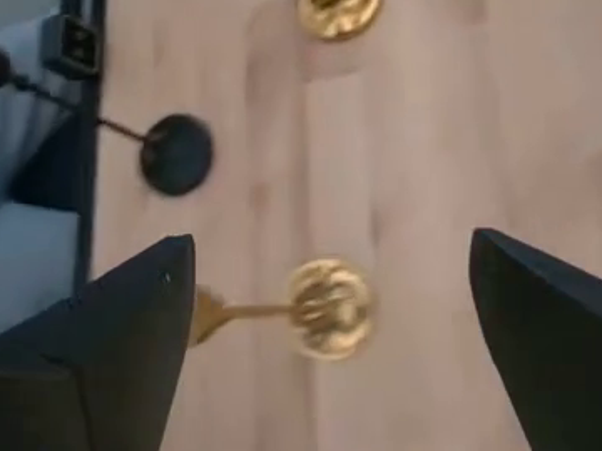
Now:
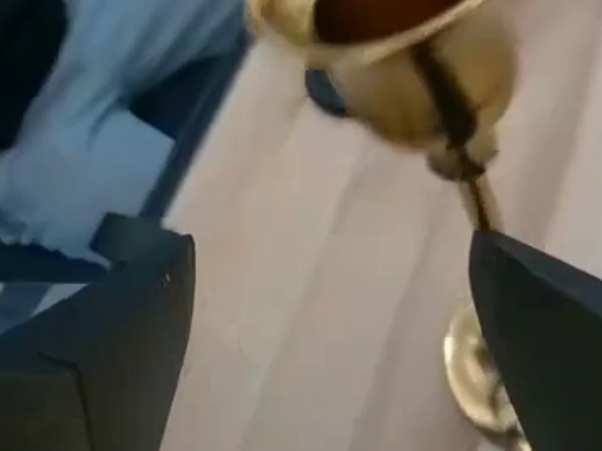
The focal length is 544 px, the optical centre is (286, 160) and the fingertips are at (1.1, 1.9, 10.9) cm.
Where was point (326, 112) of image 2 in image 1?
[166, 192]
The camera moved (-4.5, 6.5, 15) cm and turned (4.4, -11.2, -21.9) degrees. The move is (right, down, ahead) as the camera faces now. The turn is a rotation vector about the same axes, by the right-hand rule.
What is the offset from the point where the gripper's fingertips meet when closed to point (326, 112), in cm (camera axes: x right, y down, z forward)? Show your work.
Same point in image 1: (166, 192)
Lens distortion: small
Corrected for the turn = (166, 192) rotated by (-4.4, 11.2, 21.9) degrees = (260, 206)
Disparity in y = 206 - 112 = 94 px
Pixels from centre = 206 - 160 = 46 px
Depth = (focal length · move down - pixels from centre · move ahead) / disparity = (544 · 6.5 - 46 · 15) / 94 = (3536 - 690) / 94 = 2846 / 94 = 30.3 cm
Right of the camera = (x - centre x) · depth / focal length = (326 - 286) · 30.3 / 544 = 2.2 cm
Down from the camera = (y - centre y) · depth / focal length = (112 - 160) · 30.3 / 544 = -2.7 cm
Offset = (right, down, depth) - fingertips = (2.2, -2.7, 30.3) - (1.1, 1.9, 10.9) = (1.1, -4.6, 19.4) cm
Between the fingers? no
